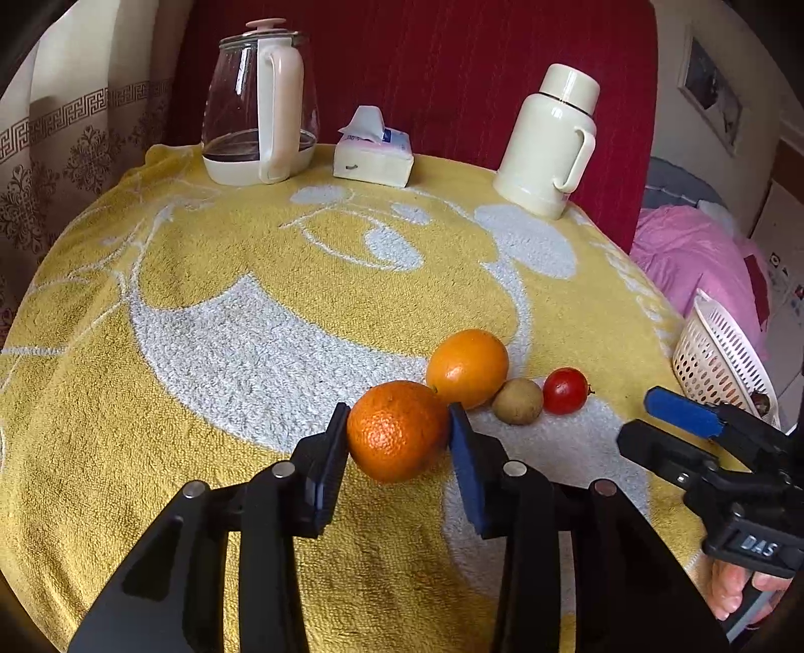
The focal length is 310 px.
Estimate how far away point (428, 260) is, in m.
0.245
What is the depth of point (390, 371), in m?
0.166
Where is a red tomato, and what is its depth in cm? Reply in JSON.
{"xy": [566, 391], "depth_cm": 15.1}
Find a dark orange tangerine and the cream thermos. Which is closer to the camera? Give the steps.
Dark orange tangerine: pixel (397, 437), depth ~ 9.5 cm
Cream thermos: pixel (550, 141), depth ~ 32.9 cm
Compare the depths: 9.5 < 32.9
Answer: dark orange tangerine
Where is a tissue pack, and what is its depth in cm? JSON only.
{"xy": [375, 151], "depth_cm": 31.4}
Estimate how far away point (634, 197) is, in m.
0.904
